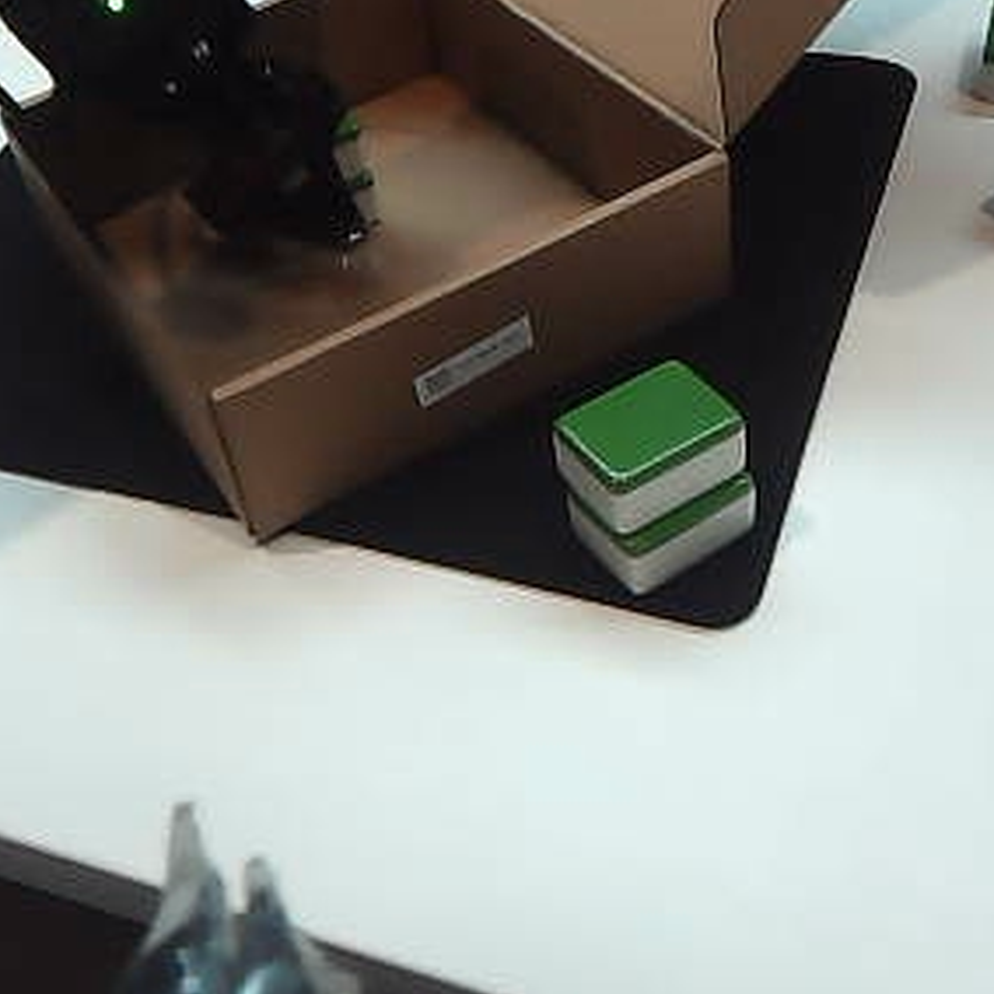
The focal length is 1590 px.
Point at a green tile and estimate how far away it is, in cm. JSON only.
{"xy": [642, 428], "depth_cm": 44.0}
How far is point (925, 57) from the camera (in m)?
0.64
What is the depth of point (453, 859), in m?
0.40
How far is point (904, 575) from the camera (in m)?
0.45
